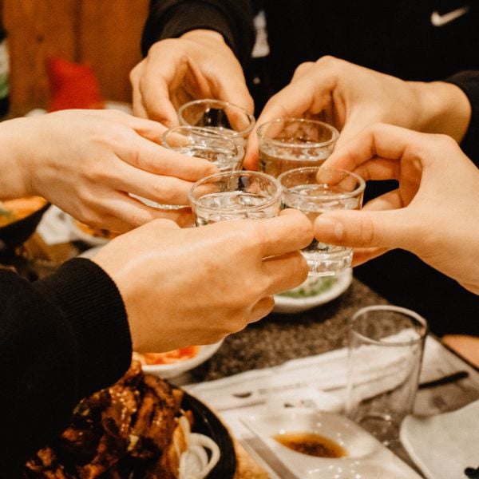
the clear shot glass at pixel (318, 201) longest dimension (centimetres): 7.6
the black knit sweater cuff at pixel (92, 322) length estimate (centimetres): 7.8
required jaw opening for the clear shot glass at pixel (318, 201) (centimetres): 5.4
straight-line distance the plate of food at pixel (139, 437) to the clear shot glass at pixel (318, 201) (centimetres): 21.6
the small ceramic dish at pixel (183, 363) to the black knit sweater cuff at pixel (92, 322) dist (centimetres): 24.7
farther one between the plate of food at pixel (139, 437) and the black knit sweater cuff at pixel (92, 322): plate of food
